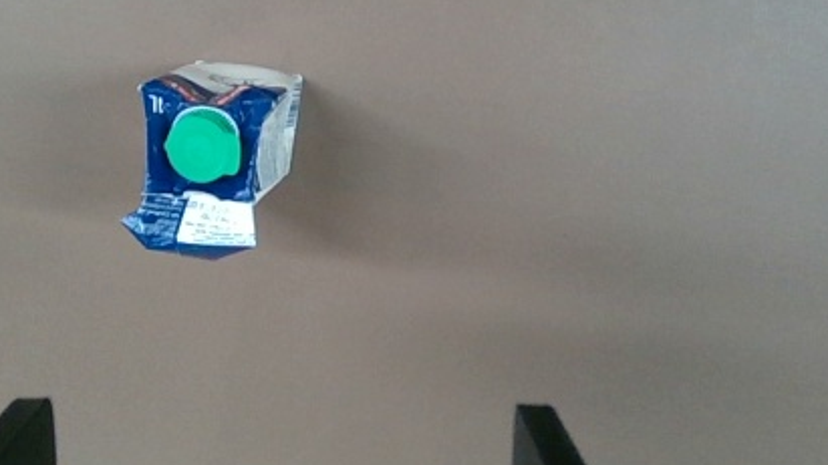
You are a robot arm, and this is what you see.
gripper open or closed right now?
Open, jaws wide apart
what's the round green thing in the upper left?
It's a plastic screw cap.
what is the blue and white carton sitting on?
The carton is on a plain beige-grey surface.
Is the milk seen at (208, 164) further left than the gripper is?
Yes.
